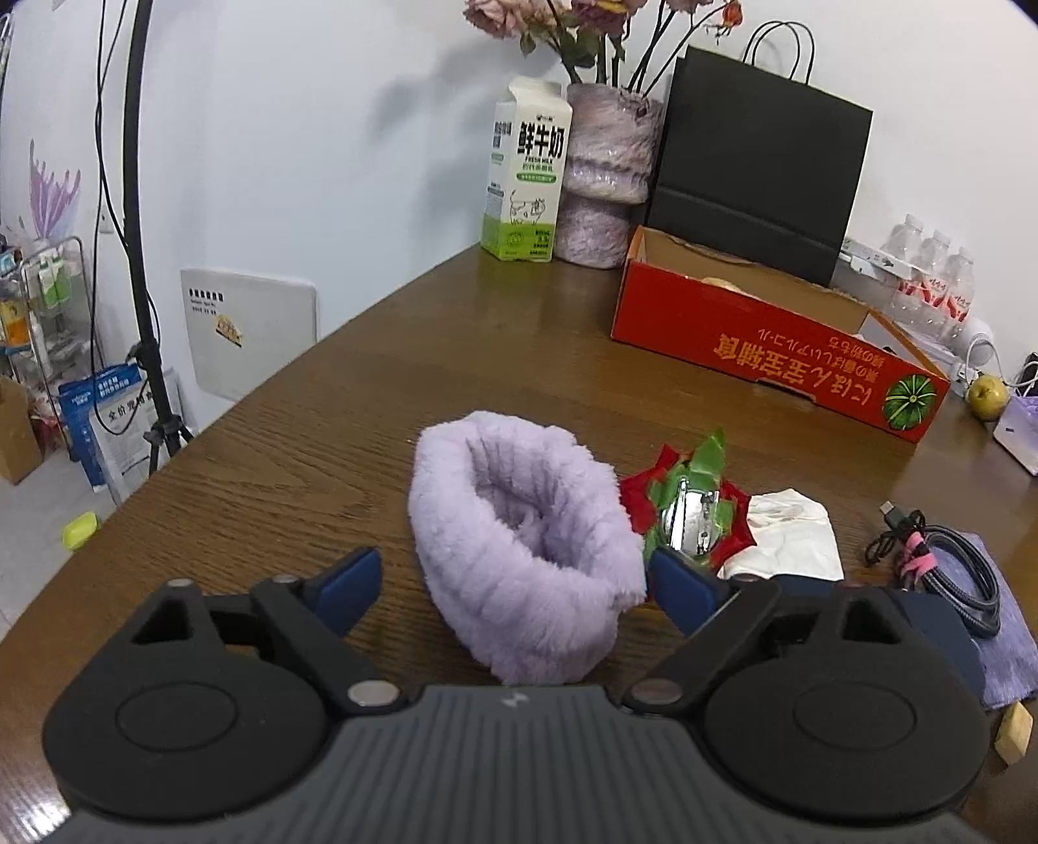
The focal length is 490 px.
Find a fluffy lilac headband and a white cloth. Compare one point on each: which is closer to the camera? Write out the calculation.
Fluffy lilac headband: at (499, 587), depth ≈ 12.6 cm
White cloth: at (791, 528), depth ≈ 21.2 cm
Depths: 12.6 < 21.2
Answer: fluffy lilac headband
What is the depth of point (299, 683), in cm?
5.8
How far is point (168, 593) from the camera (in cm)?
7.6
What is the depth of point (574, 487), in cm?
15.3
